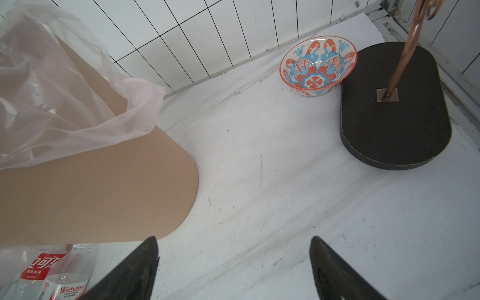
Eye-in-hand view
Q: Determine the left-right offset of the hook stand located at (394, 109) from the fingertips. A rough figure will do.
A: 24 centimeters to the right
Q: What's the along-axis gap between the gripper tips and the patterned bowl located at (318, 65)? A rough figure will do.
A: 32 centimeters
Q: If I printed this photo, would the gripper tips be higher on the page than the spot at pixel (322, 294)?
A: yes
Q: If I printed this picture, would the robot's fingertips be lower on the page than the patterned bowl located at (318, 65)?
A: yes
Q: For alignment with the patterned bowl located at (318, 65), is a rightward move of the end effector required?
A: yes
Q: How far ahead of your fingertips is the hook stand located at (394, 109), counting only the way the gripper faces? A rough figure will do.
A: 19 centimeters
